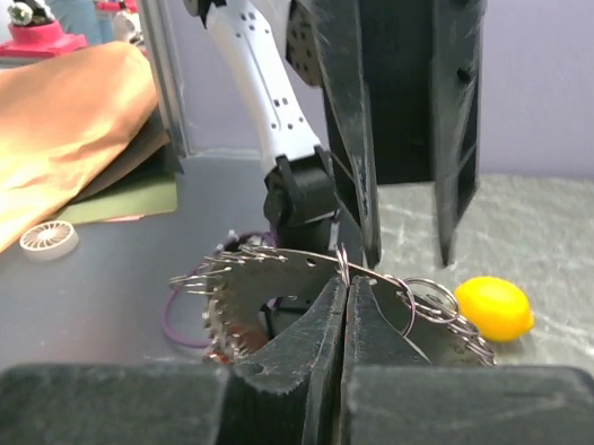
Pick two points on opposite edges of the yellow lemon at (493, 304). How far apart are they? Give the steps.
True size ≈ 7.8 cm
Edge pixels: (470, 280), (521, 334)
Apparent size = √((521 - 470)² + (334 - 280)²) = 74 px
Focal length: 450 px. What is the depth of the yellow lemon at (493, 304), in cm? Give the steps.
Depth = focal length × true size / apparent size = 450 × 7.8 / 74 = 47.4 cm
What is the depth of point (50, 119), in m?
0.731
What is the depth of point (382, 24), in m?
0.205
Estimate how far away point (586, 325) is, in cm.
52.9
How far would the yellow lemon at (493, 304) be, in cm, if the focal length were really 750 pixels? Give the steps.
Depth = focal length × true size / apparent size = 750 × 7.8 / 74 = 79.1 cm
